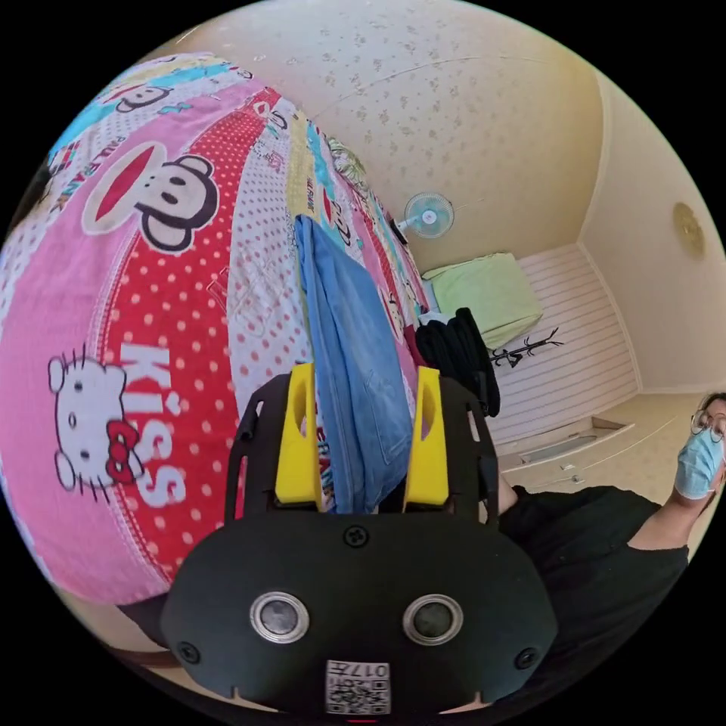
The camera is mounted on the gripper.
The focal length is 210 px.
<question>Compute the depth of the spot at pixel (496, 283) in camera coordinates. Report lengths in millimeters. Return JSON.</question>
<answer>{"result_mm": 1928}</answer>
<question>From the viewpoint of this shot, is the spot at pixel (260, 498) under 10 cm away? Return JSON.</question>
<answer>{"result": true}</answer>
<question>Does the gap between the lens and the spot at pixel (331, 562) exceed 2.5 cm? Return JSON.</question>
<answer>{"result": true}</answer>
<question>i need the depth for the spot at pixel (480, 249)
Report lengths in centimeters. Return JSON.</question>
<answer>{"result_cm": 190.3}</answer>
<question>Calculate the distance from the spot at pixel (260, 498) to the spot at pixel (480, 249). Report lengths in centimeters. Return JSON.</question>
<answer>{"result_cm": 262.1}</answer>
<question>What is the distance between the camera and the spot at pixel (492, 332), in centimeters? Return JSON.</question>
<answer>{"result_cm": 195.7}</answer>
